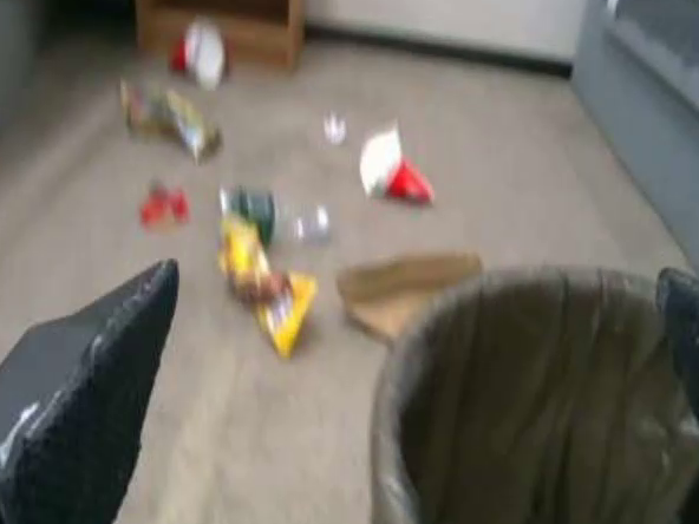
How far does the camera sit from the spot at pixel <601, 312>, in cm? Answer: Around 33.1 cm.
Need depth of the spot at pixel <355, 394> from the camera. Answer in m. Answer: Around 0.641 m.
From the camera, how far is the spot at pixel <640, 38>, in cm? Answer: Around 118.3 cm.
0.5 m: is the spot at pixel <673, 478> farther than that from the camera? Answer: Nope.
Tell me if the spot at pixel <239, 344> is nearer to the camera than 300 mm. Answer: Nope.
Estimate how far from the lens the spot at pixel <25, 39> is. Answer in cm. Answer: Around 116.2 cm.
